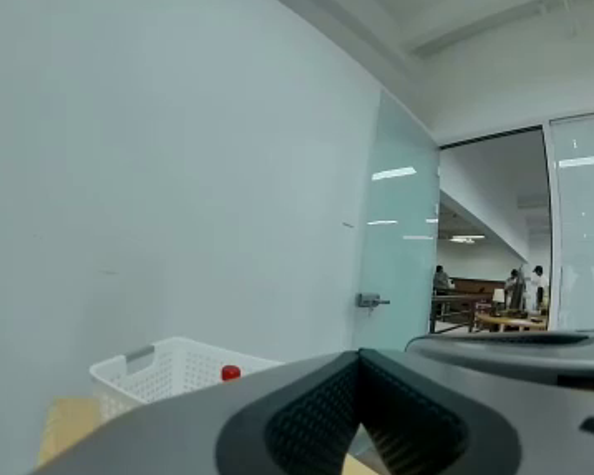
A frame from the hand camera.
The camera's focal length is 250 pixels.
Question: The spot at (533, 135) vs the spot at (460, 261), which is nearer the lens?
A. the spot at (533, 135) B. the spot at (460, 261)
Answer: A.

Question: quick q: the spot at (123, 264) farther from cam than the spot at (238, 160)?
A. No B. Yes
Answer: A.

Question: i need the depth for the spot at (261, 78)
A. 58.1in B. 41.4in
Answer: B.

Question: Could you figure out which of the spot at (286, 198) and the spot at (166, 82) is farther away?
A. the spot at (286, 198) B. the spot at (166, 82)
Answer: A.

